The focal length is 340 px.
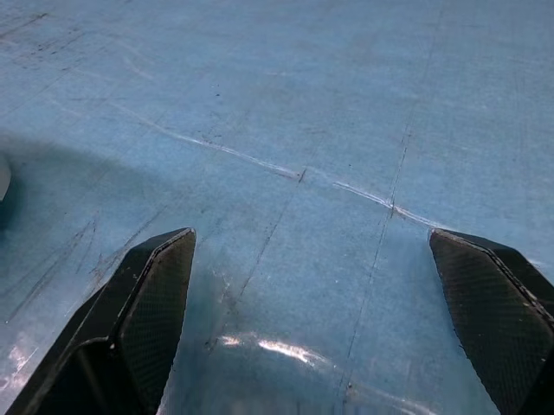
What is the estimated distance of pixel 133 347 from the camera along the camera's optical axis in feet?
0.20

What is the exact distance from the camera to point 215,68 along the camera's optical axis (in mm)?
195

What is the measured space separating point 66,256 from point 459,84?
0.655 ft

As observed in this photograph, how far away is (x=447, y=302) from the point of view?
0.314 ft

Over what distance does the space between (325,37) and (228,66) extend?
0.229 feet

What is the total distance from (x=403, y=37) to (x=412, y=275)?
17.5 centimetres

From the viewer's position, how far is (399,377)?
0.09 meters

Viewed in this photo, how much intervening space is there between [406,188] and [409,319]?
0.173 ft

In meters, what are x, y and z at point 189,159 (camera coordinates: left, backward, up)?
(0.036, -0.147, 0.021)

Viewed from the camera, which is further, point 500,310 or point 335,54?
point 335,54

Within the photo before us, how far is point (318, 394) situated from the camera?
8.7 centimetres

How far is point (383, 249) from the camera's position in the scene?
114 millimetres

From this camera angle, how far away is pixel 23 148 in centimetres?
15.6

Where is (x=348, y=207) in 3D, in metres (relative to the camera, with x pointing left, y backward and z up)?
(-0.027, -0.126, 0.000)

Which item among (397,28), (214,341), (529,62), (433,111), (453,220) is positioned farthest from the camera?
(397,28)

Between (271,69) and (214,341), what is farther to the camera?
(271,69)

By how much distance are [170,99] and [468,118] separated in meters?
0.15

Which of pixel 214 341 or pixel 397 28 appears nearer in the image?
pixel 214 341

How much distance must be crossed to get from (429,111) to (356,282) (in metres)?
0.10

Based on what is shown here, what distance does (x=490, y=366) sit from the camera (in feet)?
0.24

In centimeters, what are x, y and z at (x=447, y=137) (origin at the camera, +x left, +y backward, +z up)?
(-7.7, -15.1, 3.2)

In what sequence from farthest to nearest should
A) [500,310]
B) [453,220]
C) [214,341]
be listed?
[453,220] > [214,341] > [500,310]

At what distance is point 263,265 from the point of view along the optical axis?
0.11 m
